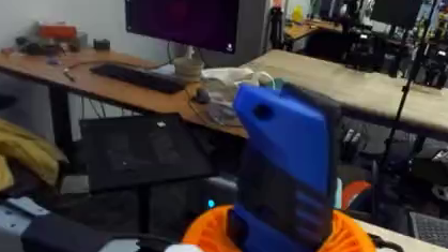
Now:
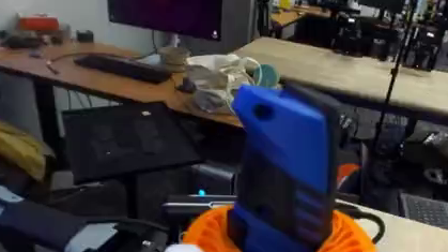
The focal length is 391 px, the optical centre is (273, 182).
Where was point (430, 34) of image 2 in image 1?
[442, 53]
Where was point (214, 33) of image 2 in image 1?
[229, 46]
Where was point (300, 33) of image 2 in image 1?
[312, 47]
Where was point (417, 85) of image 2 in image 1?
[427, 102]
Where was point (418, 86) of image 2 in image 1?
[428, 103]
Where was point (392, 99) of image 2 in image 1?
[403, 115]
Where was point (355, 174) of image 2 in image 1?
[366, 191]
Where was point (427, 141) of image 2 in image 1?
[435, 158]
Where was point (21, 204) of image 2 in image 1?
[48, 217]
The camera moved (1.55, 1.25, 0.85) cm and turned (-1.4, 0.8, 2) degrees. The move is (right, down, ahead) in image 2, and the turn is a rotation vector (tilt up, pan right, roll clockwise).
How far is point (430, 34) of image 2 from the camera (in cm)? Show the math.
In image 1: (442, 53)
Lens distortion: small
Corrected for the turn = (442, 53) rotated by (1.4, -0.8, -2) degrees = (432, 37)
Disparity in y = 37 − 34 = 3 px, too small to triangulate
Depth by eye ≈ 244.6 cm
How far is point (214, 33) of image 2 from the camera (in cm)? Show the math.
In image 1: (229, 46)
Lens distortion: small
Corrected for the turn = (229, 46) rotated by (1.4, -0.8, -2) degrees = (218, 37)
Disparity in x = 218 − 214 = 4 px, too small to triangulate
Depth by eye ≈ 167.4 cm
